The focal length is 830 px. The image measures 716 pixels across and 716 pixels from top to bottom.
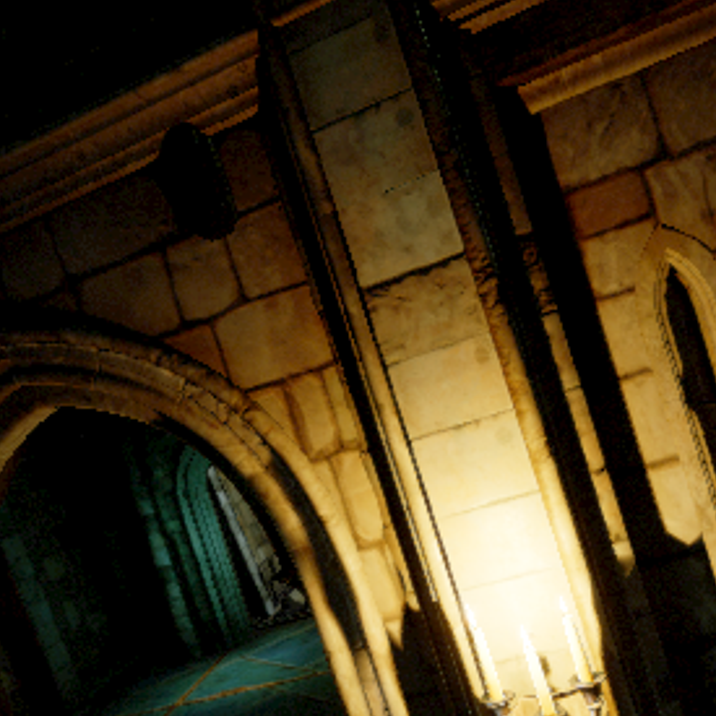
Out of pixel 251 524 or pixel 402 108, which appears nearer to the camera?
pixel 402 108

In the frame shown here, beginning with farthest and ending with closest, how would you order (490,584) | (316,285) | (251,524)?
1. (251,524)
2. (316,285)
3. (490,584)

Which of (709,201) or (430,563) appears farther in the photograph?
(709,201)

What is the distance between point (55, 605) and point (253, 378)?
13410 millimetres

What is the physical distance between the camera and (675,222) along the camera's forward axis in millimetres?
3652

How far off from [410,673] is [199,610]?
13.1 m

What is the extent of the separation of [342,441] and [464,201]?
3.58 feet

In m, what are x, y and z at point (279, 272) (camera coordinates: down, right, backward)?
(-0.36, -0.35, -3.69)

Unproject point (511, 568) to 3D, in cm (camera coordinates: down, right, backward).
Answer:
(85, 60, -333)

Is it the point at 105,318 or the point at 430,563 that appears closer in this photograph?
the point at 430,563

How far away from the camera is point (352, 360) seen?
359cm

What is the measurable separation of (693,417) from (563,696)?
50.4 inches

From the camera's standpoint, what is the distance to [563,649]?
3299 mm

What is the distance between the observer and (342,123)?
345 centimetres

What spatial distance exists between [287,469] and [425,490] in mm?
622

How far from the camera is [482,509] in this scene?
335cm

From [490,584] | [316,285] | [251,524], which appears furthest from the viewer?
[251,524]

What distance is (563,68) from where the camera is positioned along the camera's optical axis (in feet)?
12.1

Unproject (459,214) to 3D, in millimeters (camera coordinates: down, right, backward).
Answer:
(-522, 366, -3345)

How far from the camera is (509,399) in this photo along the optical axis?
334 centimetres

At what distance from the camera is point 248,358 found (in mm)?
3712

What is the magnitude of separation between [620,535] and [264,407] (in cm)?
157

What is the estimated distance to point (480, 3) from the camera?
3.51m
